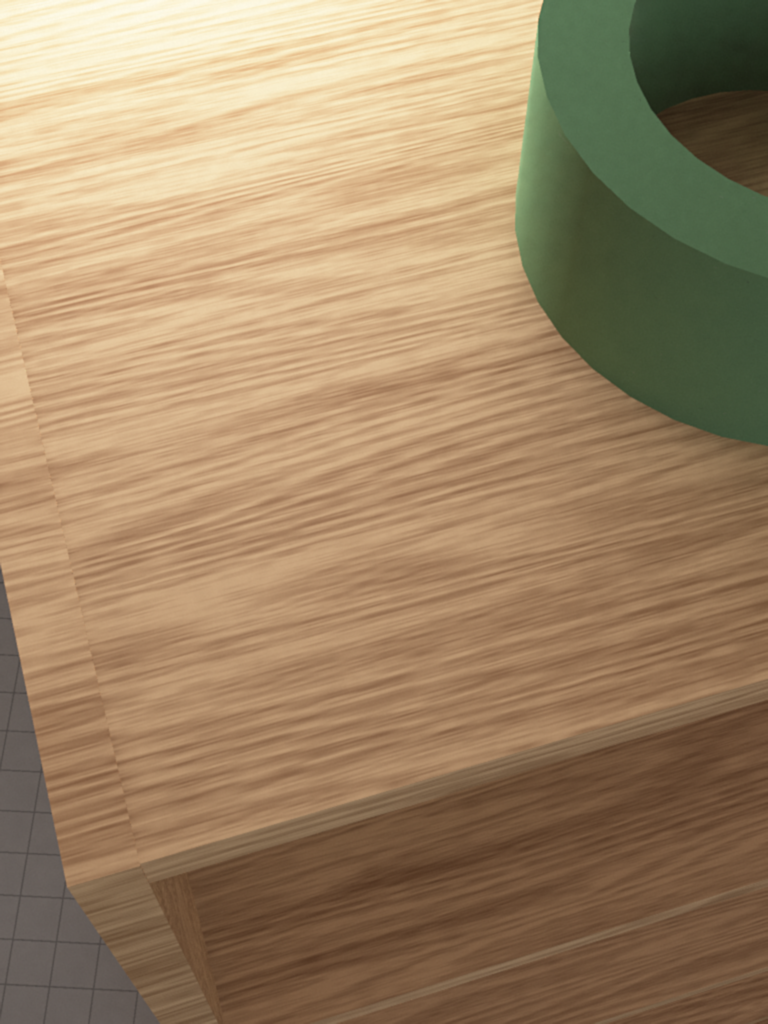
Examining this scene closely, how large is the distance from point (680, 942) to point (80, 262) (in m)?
0.41

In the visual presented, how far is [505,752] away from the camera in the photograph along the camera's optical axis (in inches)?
10.05

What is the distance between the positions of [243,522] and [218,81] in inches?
4.37

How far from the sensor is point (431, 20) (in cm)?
33.9

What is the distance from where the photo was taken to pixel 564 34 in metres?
0.27

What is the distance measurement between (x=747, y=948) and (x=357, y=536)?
0.40m

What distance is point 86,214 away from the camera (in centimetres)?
31.1

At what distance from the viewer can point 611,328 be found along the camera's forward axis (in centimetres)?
27.9

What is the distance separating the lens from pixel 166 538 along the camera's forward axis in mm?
275

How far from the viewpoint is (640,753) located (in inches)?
17.62

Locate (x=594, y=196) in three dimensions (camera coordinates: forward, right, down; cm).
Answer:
(25.9, 3.6, -5.5)

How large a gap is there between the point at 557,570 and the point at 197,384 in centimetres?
7.9

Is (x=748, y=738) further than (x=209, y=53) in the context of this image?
Yes

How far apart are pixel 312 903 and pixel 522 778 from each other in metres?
0.07

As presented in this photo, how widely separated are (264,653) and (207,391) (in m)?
0.06

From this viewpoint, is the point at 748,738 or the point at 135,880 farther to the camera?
the point at 748,738

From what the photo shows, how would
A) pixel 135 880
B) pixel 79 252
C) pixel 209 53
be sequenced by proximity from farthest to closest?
pixel 209 53 → pixel 79 252 → pixel 135 880

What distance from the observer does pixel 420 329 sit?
29.8 cm

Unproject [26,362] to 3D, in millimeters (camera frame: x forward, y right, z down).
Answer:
(293, -70, -29)

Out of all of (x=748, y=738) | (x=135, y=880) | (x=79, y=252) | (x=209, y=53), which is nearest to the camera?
(x=135, y=880)

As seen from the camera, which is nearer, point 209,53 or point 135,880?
point 135,880

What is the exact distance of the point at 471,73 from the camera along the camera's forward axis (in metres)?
0.33

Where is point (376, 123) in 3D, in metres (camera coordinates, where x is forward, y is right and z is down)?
(0.324, -0.002, -0.084)
